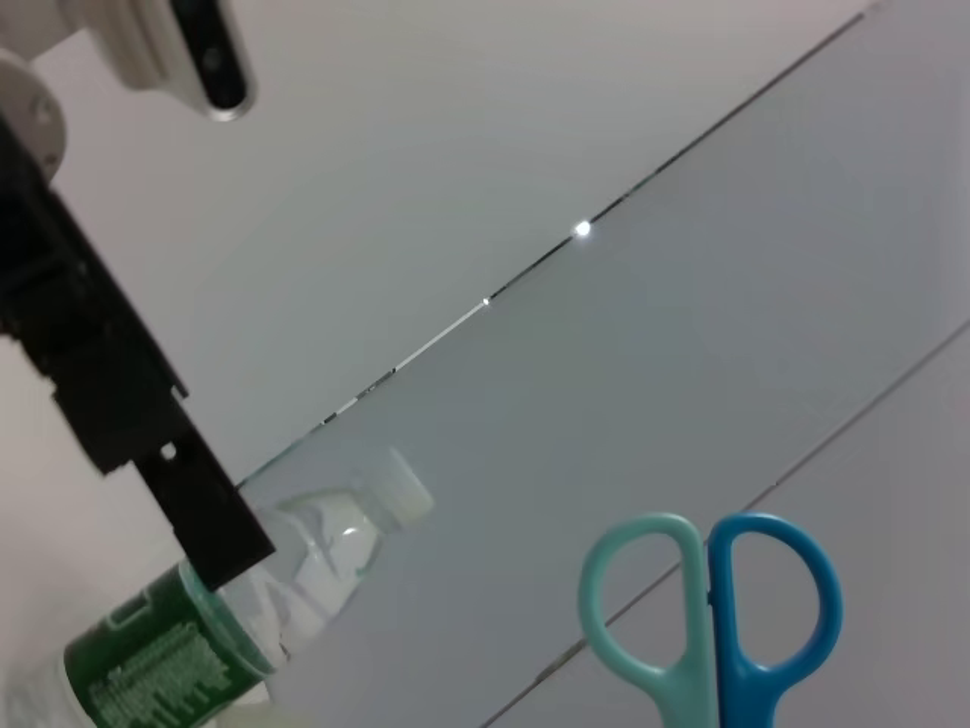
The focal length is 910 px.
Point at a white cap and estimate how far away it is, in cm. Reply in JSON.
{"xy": [396, 486], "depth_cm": 37.6}
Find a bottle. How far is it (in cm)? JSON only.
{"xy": [184, 648], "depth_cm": 34.8}
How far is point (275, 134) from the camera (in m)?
0.776
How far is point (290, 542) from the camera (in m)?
0.365
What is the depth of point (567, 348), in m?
0.817
